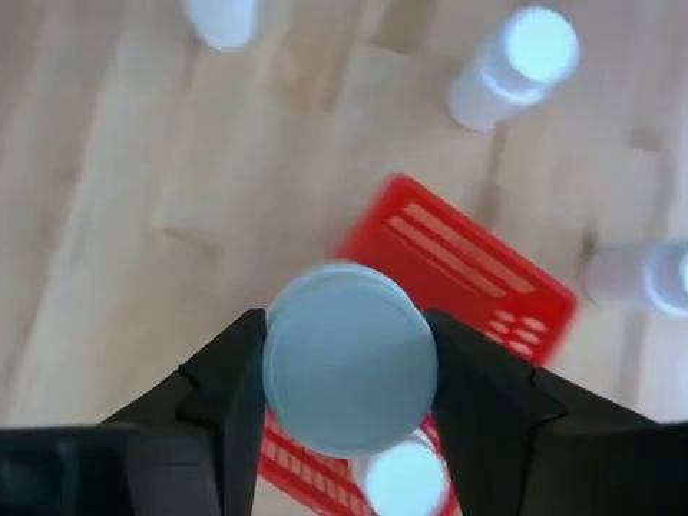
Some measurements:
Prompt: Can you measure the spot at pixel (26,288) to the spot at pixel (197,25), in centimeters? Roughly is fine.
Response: Straight line: 18 centimeters.

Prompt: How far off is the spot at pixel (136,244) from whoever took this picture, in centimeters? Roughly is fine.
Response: Close to 26 centimeters.

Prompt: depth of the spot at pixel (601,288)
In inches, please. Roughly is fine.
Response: I'd estimate 11 inches.

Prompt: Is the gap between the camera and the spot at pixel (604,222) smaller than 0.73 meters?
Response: Yes

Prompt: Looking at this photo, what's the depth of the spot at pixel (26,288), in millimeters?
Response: Around 247 millimeters.

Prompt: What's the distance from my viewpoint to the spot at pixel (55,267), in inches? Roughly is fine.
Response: Somewhere near 10 inches.

